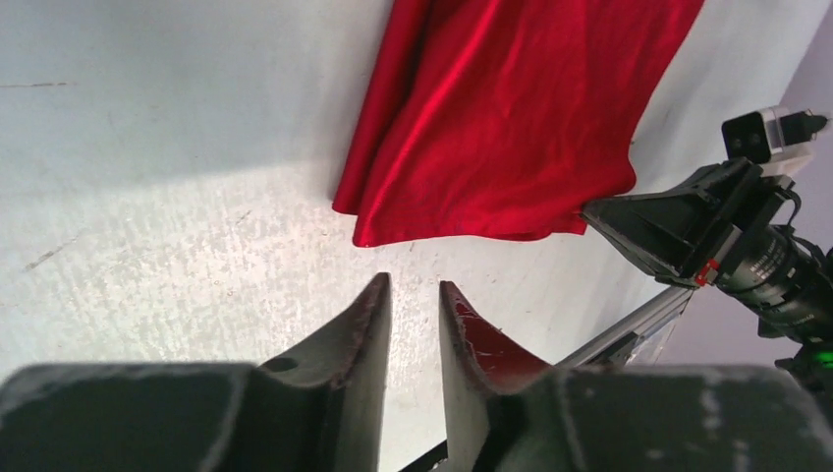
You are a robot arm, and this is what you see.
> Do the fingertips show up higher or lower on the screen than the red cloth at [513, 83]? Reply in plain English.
In the image, the fingertips appear lower than the red cloth at [513, 83].
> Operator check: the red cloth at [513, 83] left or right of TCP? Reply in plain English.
Easy: right.
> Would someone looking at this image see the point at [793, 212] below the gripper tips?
No.
